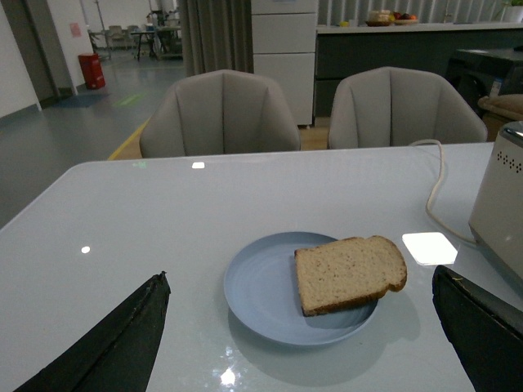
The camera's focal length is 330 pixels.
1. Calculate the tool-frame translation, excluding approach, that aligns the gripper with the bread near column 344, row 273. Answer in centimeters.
right 9.5; down 21.4
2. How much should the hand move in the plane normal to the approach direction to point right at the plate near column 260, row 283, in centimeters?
left 1.0; down 25.0
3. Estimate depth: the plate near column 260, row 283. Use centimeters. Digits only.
44.2
